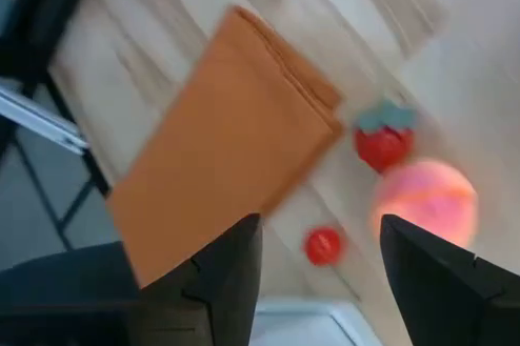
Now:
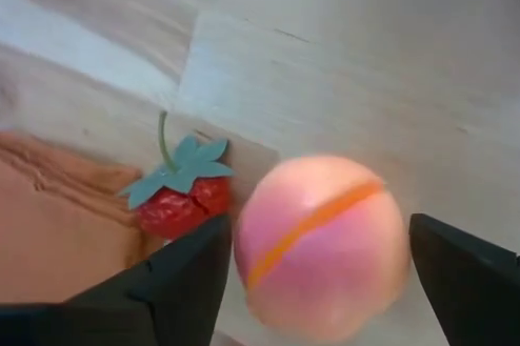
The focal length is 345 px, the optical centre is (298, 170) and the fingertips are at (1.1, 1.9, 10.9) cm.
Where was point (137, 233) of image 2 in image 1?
[329, 133]
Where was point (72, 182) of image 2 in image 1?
[301, 80]
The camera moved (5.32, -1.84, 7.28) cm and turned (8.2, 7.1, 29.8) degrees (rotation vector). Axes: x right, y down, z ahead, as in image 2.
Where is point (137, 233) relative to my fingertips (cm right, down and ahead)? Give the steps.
In image 1: (329, 133)
Lens distortion: small
With the camera's turn undone = (329, 133) rotated by (-8.2, -7.1, -29.8) degrees = (278, 181)
Shift in x = 278 − 137 = 141 px
Pixels from centre = 278 − 298 = -20 px
Depth = (focal length × move right − pixels from centre × move ahead) ÷ shift = (345 × 5.32 − (-20) × 7.28) ÷ 141 = (1835.4 − (-145.6)) ÷ 141 = 1981 ÷ 141 = 14.0 cm
Right of the camera = (x − centre x) × depth ÷ focal length = (137 − 298) × 14.0 ÷ 345 = -6.5 cm
Down from the camera = (y − centre y) × depth ÷ focal length = (233 − 170) × 14.0 ÷ 345 = 2.6 cm
Offset = (right, down, depth) − fingertips = (-6.5, 2.6, 14.0) − (1.1, 1.9, 10.9) = (-7.6, 0.7, 3.1) cm
If I closed now, would that point be between the fingertips? no
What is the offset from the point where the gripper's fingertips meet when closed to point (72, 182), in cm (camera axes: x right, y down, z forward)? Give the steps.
In image 1: (301, 80)
Lens distortion: small
With the camera's turn undone = (301, 80) rotated by (-8.2, -7.1, -29.8) degrees = (228, 149)
Shift in x = 228 − 72 = 156 px
Pixels from centre = 228 − 298 = -70 px
Depth = (focal length × move right − pixels from centre × move ahead) ÷ shift = (345 × 5.32 − (-70) × 7.28) ÷ 156 = (1835.4 − (-509.6)) ÷ 156 = 2345 ÷ 156 = 15.0 cm
Right of the camera = (x − centre x) × depth ÷ focal length = (72 − 298) × 15.0 ÷ 345 = -9.8 cm
Down from the camera = (y − centre y) × depth ÷ focal length = (182 − 170) × 15.0 ÷ 345 = 0.5 cm
Offset = (right, down, depth) − fingertips = (-9.8, 0.5, 15.0) − (1.1, 1.9, 10.9) = (-10.9, -1.4, 4.1) cm
If I closed now, would that point be between the fingertips? no
